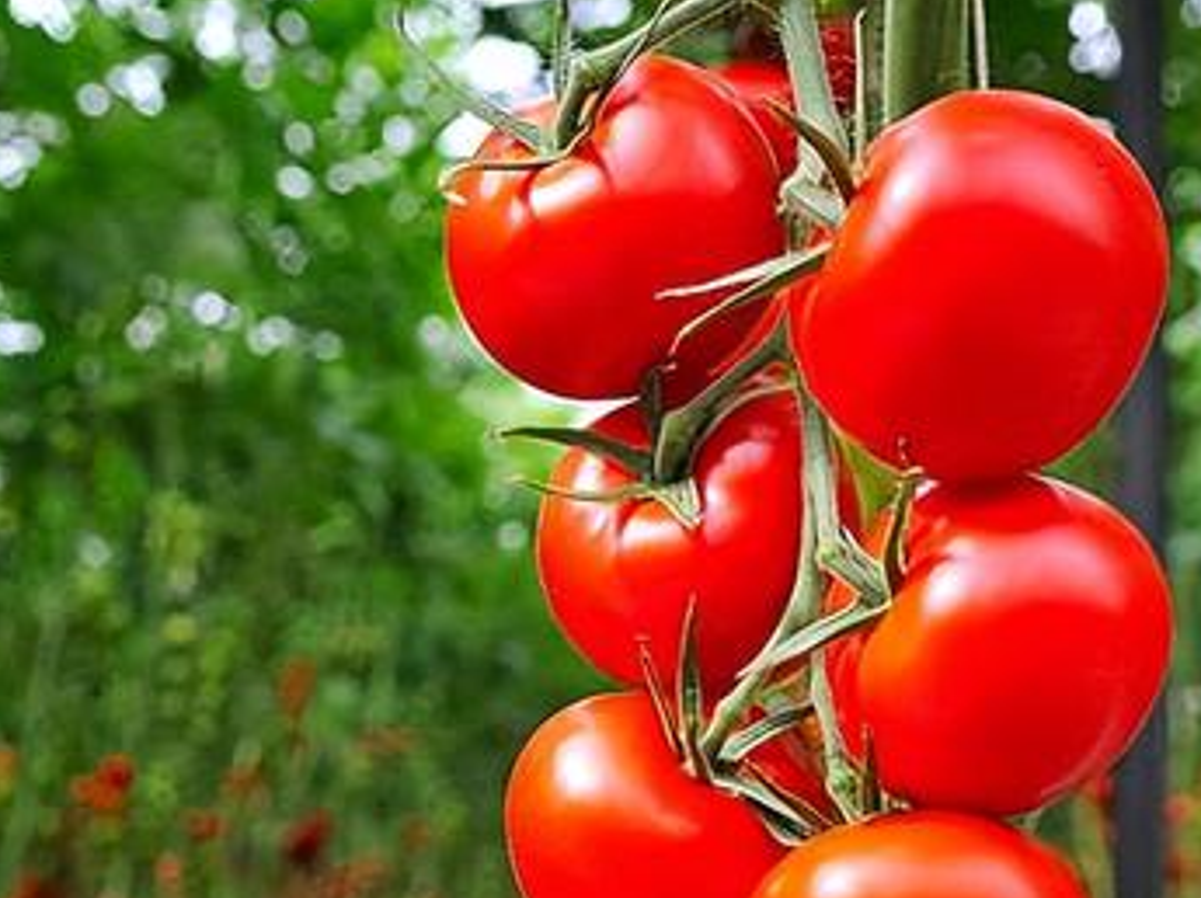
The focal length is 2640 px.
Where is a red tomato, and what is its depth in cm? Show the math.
Position in the image: (986, 287)
Edges: (885, 461), (1084, 116)
Size in the image = sqrt((1084 - 885)^2 + (461 - 116)^2) = 398 px
Actual size ≈ 7.0 cm
Distance from the camera = focal length * actual size / size in the image = 2640 * 7.0 / 398 = 46.4 cm
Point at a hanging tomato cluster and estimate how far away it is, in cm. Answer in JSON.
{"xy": [823, 589], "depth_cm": 49.0}
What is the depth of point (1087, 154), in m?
0.468
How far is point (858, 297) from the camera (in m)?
0.461
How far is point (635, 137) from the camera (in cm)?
50.3
